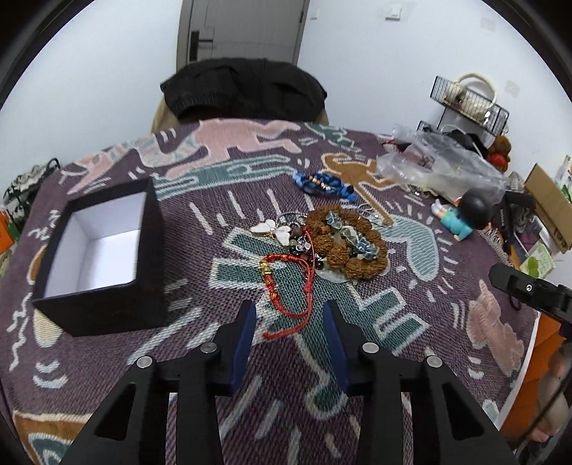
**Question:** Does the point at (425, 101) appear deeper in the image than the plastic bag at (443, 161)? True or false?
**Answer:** True.

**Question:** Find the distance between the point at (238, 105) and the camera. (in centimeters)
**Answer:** About 50.0 centimeters.

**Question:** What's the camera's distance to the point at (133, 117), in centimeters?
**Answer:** About 102.6 centimeters.

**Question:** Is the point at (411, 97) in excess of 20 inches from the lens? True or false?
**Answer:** True.

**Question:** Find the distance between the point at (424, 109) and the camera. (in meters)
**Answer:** About 0.648 meters.

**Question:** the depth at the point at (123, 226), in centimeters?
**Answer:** About 18.3 centimeters.

